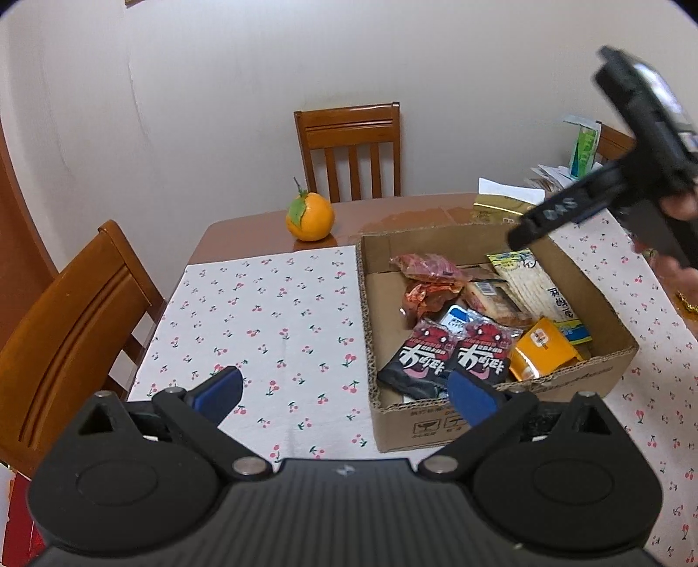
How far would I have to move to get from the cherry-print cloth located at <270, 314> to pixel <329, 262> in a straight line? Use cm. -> My estimate is 12.6 cm.
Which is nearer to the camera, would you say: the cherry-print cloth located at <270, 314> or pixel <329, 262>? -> The cherry-print cloth located at <270, 314> sits closer.
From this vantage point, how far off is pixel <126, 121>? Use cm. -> 97.8 cm.
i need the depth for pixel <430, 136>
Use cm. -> It's about 116.2 cm away.
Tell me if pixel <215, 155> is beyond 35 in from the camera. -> Yes.
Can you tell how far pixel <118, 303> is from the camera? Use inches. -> 16.0 in.
